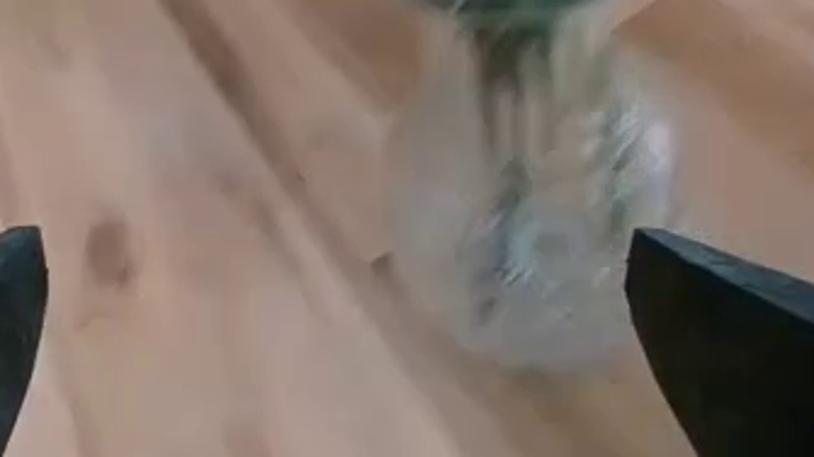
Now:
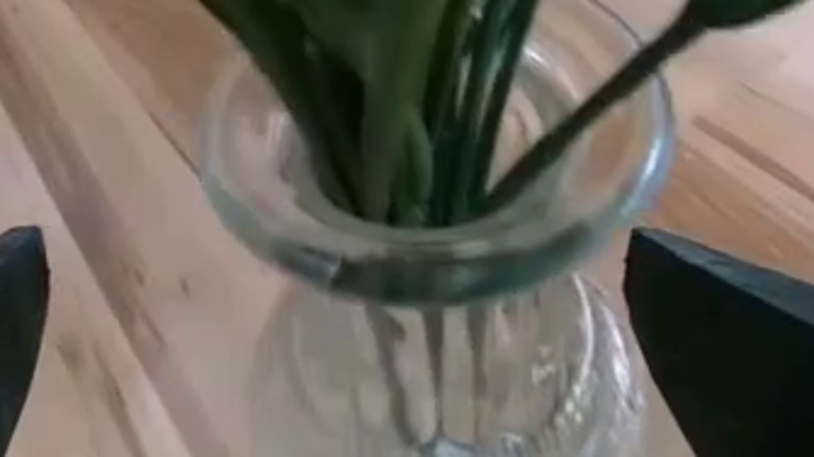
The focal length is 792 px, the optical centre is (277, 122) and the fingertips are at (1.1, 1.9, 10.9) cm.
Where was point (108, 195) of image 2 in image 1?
[252, 66]
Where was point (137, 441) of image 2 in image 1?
[283, 246]
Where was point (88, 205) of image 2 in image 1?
[236, 75]
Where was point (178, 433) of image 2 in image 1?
[316, 240]
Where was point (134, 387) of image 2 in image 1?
[281, 208]
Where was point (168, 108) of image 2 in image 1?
[302, 1]
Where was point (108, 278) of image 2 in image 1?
[256, 127]
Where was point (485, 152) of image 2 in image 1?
out of view
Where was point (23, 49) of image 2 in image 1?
out of view
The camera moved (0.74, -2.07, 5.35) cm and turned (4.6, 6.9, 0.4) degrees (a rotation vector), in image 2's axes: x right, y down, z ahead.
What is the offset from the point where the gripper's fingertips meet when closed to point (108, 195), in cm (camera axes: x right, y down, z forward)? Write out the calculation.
In image 1: (252, 66)
Lens distortion: small
With the camera's turn undone = (252, 66) rotated by (-4.6, -6.9, -0.4) degrees = (156, 130)
Shift in y = 130 - 195 = -65 px
Pixels from centre = 130 - 122 = 8 px
Depth = (focal length × move down - pixels from centre × move ahead) / shift = (792 × (-2.07) - 8 × 5.35) / (-65) = (-1639.44 - 42.8) / (-65) = -1682.24 / (-65) = 25.9 cm
Right of the camera = (x - centre x) × depth / focal length = (108 - 277) × 25.9 / 792 = -5.5 cm
Down from the camera = (y - centre y) × depth / focal length = (195 - 122) × 25.9 / 792 = 2.4 cm
From the fingertips = (right, down, depth) - fingertips = (-5.5, 2.4, 25.9) - (1.1, 1.9, 10.9) = (-6.6, 0.5, 15.0) cm
Between the fingers? no
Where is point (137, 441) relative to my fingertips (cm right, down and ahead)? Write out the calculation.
In image 1: (283, 246)
Lens distortion: small
With the camera's turn undone = (283, 246) rotated by (-4.6, -6.9, -0.4) degrees = (188, 313)
Shift in y = 313 - 441 = -128 px
Pixels from centre = 313 - 122 = 191 px
Depth = (focal length × move down - pixels from centre × move ahead) / shift = (792 × (-2.07) - 191 × 5.35) / (-128) = (-1639.44 - 1021.85) / (-128) = -2661.29 / (-128) = 20.8 cm
Right of the camera = (x - centre x) × depth / focal length = (137 - 277) × 20.8 / 792 = -3.7 cm
Down from the camera = (y - centre y) × depth / focal length = (441 - 122) × 20.8 / 792 = 8.4 cm
From the fingertips = (right, down, depth) - fingertips = (-3.7, 8.4, 20.8) - (1.1, 1.9, 10.9) = (-4.8, 6.5, 9.9) cm
Between the fingers? no
